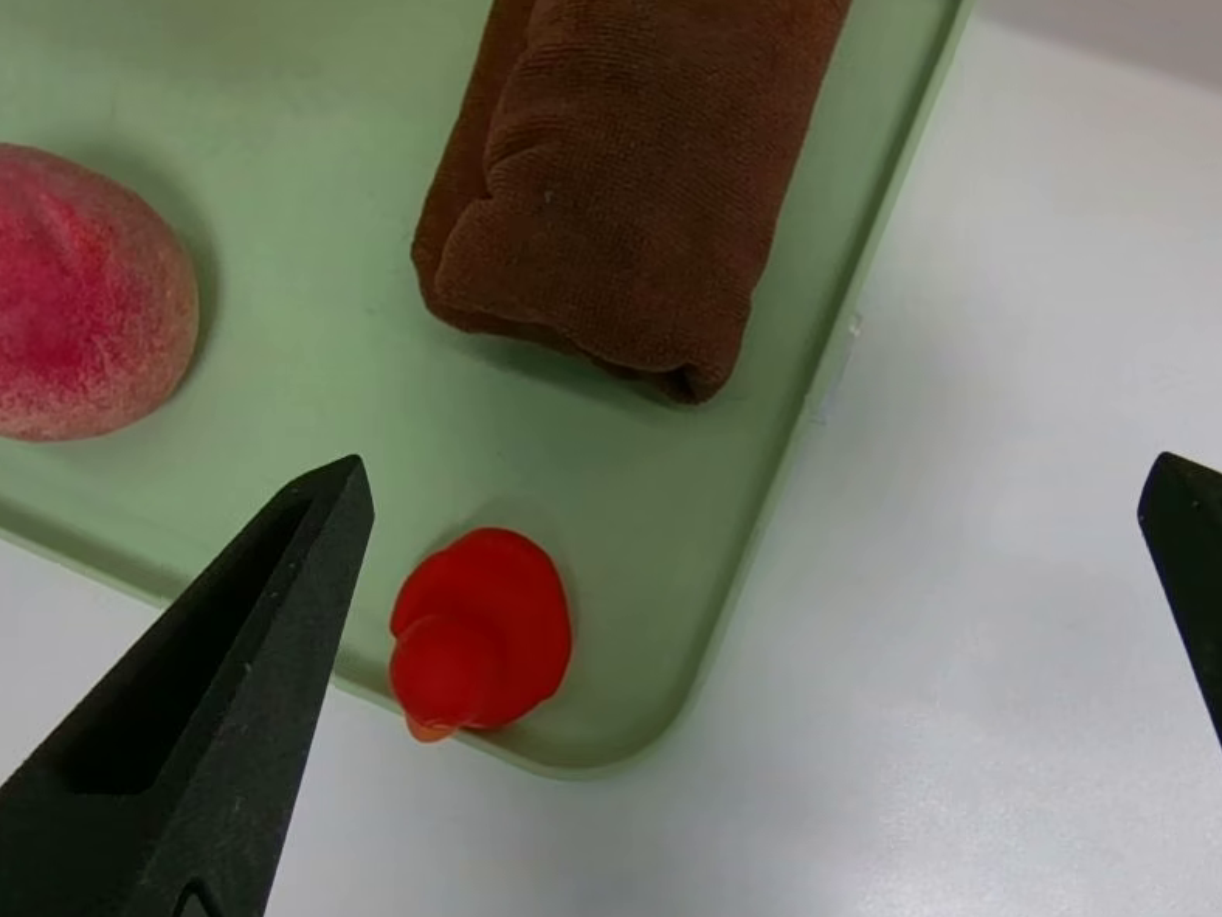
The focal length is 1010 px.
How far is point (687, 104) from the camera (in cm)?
21.3
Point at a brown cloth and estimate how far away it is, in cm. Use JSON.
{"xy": [647, 76], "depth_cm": 21.0}
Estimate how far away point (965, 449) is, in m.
0.26
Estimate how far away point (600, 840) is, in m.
0.27
